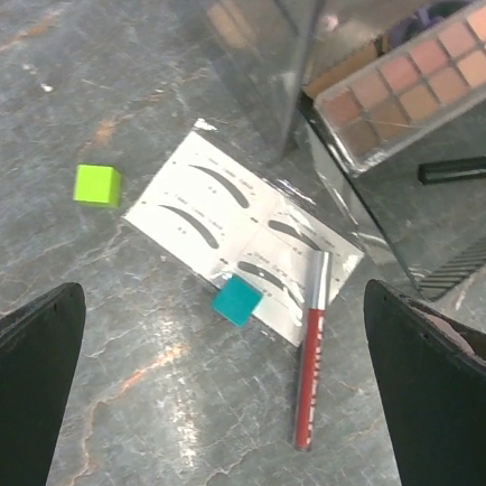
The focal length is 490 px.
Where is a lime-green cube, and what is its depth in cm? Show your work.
Location: (96, 192)
Endpoints: (75, 183), (120, 188)
Size in the image = sqrt((120 - 75)**2 + (188 - 183)**2) = 45 px
True size ~ 3.0 cm
Distance from the camera = focal length * true size / size in the image = 490 * 3.0 / 45 = 32.7 cm
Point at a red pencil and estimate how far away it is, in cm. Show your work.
Location: (317, 298)
Endpoints: (302, 449), (322, 251)
Size in the image = sqrt((322 - 302)**2 + (449 - 251)**2) = 199 px
True size ~ 13.1 cm
Distance from the camera = focal length * true size / size in the image = 490 * 13.1 / 199 = 32.3 cm
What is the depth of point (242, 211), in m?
0.34
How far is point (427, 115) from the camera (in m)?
0.29
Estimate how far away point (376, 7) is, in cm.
20.7
